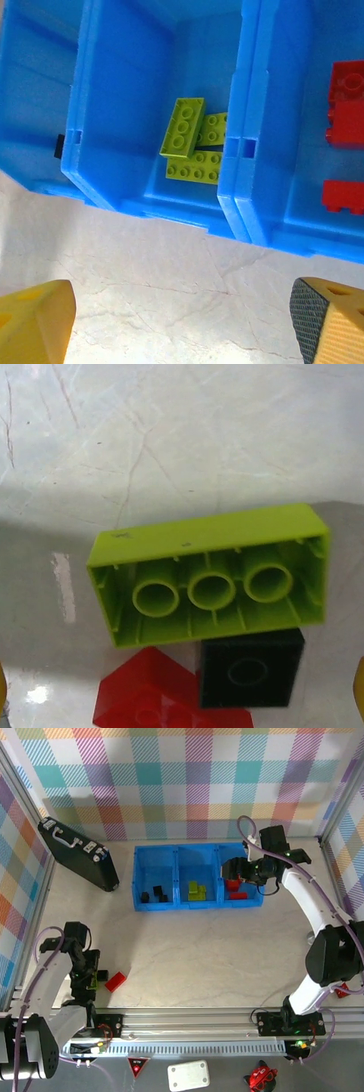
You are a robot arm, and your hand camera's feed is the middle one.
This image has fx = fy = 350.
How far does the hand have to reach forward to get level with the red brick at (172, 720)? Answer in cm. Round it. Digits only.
2
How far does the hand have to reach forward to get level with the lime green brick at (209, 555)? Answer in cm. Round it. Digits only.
2
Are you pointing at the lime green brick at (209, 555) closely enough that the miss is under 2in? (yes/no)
Yes.
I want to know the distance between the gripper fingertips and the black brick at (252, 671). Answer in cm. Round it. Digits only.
3
